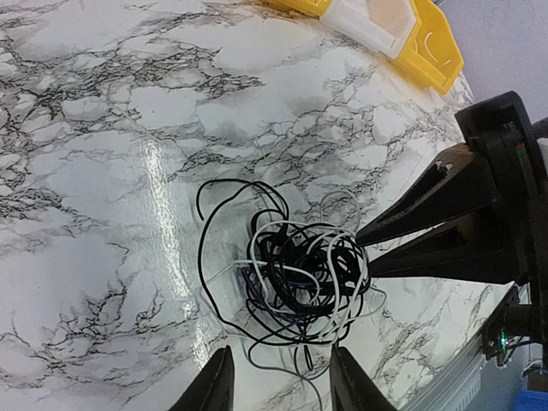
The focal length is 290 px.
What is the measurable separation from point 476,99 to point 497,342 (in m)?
0.54

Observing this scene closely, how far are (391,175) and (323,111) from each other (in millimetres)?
110

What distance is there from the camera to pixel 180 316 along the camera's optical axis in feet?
0.62

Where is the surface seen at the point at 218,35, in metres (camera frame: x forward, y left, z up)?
(0.249, 0.061, 0.176)

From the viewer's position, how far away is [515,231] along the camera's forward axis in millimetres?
99

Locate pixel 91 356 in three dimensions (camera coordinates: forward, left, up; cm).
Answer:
(15.4, 13.1, -10.1)

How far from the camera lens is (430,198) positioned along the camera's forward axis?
11.9cm

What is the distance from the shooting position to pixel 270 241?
0.22 meters

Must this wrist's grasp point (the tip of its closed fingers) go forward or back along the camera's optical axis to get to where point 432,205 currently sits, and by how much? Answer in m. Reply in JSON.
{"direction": "forward", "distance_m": 0.026}

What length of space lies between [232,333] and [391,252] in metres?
0.13

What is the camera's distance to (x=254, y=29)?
0.889 ft

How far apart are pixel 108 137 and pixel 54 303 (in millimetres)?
128

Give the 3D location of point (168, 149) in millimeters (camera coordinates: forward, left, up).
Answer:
(209, 86, 48)

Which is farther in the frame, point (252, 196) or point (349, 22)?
point (349, 22)

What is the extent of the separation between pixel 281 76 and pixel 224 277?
0.20 metres

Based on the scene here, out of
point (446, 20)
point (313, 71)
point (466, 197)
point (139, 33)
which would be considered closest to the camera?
point (466, 197)

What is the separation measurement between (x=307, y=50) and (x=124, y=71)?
0.666ft

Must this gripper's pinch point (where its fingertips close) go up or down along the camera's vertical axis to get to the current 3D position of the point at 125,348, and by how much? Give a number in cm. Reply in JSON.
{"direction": "down", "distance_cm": 4.3}

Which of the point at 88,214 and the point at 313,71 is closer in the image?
the point at 88,214

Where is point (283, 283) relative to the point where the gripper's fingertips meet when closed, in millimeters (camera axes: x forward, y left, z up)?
(105, -2, 2)

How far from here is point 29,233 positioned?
0.15m

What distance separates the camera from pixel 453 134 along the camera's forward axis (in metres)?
0.42

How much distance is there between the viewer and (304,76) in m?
0.29

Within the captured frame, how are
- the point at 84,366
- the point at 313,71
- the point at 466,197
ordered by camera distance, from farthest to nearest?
the point at 313,71
the point at 84,366
the point at 466,197

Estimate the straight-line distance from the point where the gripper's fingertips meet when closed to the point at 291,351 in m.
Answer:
0.14

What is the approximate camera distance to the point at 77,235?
0.549ft

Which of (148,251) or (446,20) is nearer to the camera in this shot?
(148,251)
